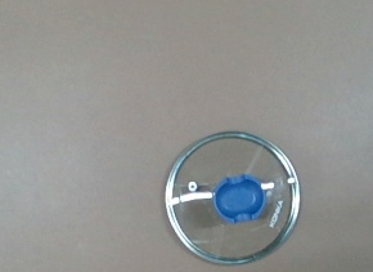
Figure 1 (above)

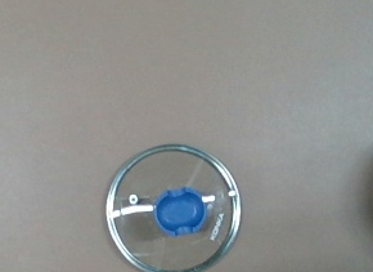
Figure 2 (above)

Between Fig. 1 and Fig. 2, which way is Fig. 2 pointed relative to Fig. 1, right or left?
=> right
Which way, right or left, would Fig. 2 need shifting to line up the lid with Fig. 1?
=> right
